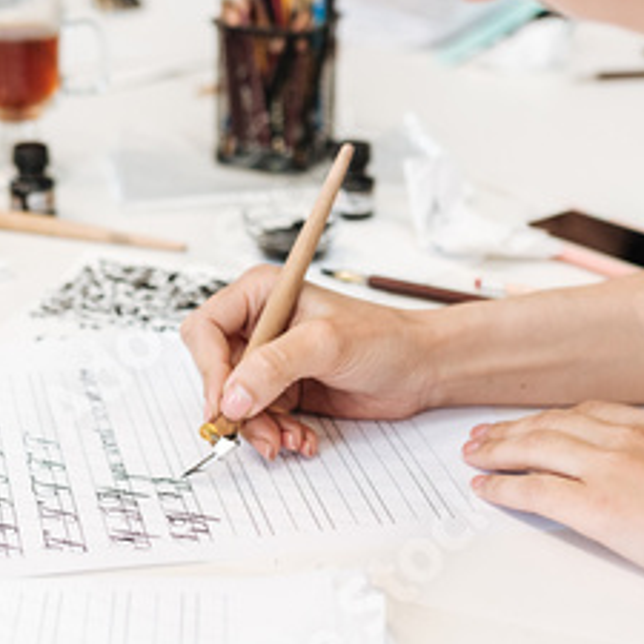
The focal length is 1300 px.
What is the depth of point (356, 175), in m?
1.17
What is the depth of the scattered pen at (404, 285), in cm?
100.8
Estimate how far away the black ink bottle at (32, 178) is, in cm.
115.3
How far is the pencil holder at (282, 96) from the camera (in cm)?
124.6
